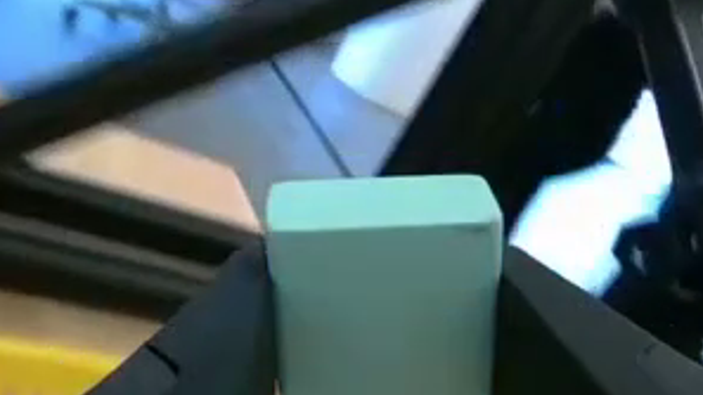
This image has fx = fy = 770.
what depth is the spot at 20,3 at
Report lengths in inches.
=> approximately 111.6 inches
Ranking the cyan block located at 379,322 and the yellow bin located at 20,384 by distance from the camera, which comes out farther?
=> the yellow bin
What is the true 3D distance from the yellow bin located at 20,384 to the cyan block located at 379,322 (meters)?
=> approximately 0.137 meters
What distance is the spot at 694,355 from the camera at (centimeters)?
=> approximately 49.2 centimeters
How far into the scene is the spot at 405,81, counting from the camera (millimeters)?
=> approximately 4034 millimeters
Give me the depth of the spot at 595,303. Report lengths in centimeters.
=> approximately 8.9 centimeters
